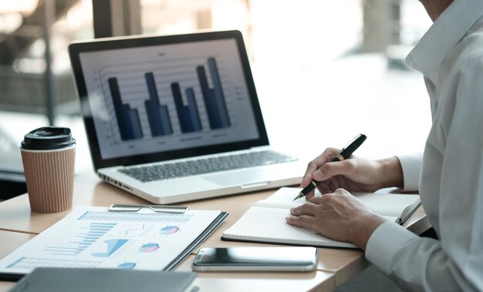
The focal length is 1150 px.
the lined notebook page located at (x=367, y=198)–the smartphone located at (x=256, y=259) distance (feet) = 1
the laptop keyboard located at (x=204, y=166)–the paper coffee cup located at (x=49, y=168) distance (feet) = 1
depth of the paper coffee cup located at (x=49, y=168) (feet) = 5
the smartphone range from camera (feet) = 4
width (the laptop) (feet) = 1
